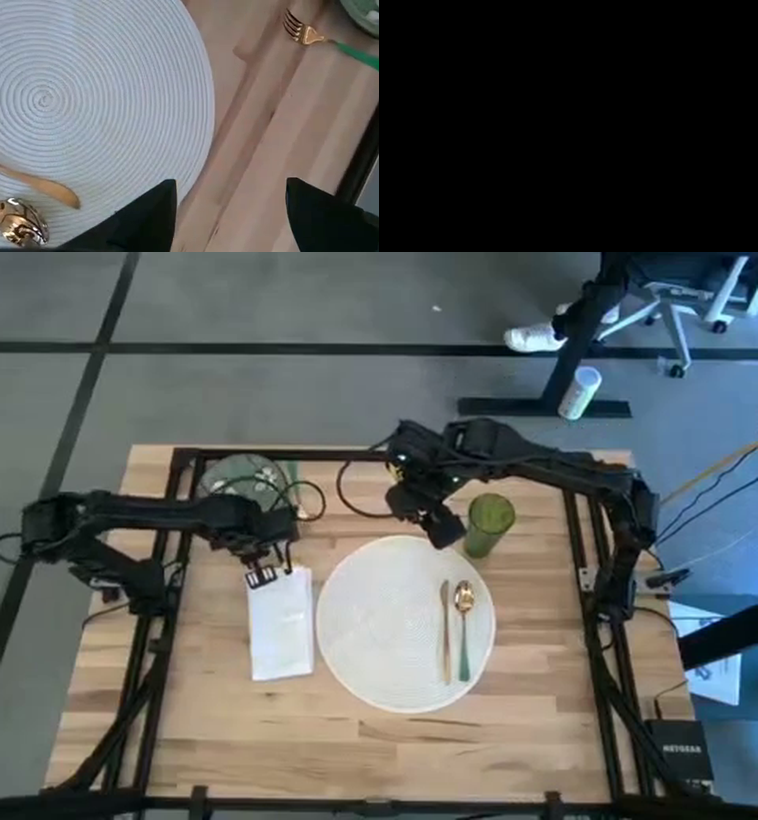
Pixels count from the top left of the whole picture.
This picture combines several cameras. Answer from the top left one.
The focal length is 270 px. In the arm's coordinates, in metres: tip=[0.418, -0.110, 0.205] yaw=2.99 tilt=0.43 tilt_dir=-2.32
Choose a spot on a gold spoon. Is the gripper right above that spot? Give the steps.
Gold spoon: pixel (17, 222)
Where the gripper would land: (168, 164)
Error right in the image ≈ -0.151 m
Error up in the image ≈ -0.054 m
Image right, in the arm's axes = (cos(yaw), sin(yaw)) = (cos(2.99), sin(2.99)) = (-0.989, 0.151)
Image up, in the arm's axes = (-sin(yaw), cos(yaw)) = (-0.151, -0.989)
Move = error right × image right + error up × image up = -0.151 × (-0.989, 0.151) + (-0.054) × (-0.151, -0.989) = (0.157, 0.031) m
Goal = tip + move = (0.418, -0.110) + (0.157, 0.031) = (0.575, -0.079) m
Distance to move = √(0.157² + 0.031²) = 0.160 m
Lined up (within 0.02 m)? 0.160 ≥ 0.02, so no
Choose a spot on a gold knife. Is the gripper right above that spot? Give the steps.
Gold knife: pixel (9, 173)
Where the gripper would land: (168, 164)
Error right in the image ≈ -0.163 m
Error up in the image ≈ -0.009 m
Image right, in the arm's axes = (cos(yaw), sin(yaw)) = (cos(2.99), sin(2.99)) = (-0.989, 0.151)
Image up, in the arm's axes = (-sin(yaw), cos(yaw)) = (-0.151, -0.989)
Move = error right × image right + error up × image up = -0.163 × (-0.989, 0.151) + (-0.009) × (-0.151, -0.989) = (0.163, -0.016) m
Goal = tip + move = (0.418, -0.110) + (0.163, -0.016) = (0.581, -0.126) m
Distance to move = √(0.163² + (-0.016)²) = 0.164 m
Lined up (within 0.02 m)? 0.164 ≥ 0.02, so no
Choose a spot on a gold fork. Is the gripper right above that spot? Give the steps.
Gold fork: pixel (313, 35)
Where the gripper would land: (168, 164)
Error right in the image ≈ 0.192 m
Error up in the image ≈ 0.168 m
Image right, in the arm's axes = (cos(yaw), sin(yaw)) = (cos(2.99), sin(2.99)) = (-0.989, 0.151)
Image up, in the arm's axes = (-sin(yaw), cos(yaw)) = (-0.151, -0.989)
Move = error right × image right + error up × image up = 0.192 × (-0.989, 0.151) + 0.168 × (-0.151, -0.989) = (-0.215, -0.137) m
Goal = tip + move = (0.418, -0.110) + (-0.215, -0.137) = (0.203, -0.247) m
Distance to move = √((-0.215)² + (-0.137)²) = 0.255 m
Lined up (within 0.02 m)? 0.255 ≥ 0.02, so no
